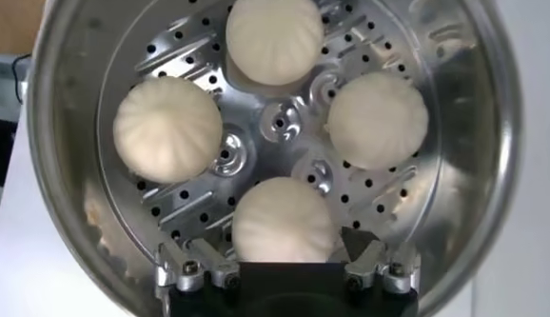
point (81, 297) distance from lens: 0.358 metres
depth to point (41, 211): 0.363 metres
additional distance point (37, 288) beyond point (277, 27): 0.132 metres
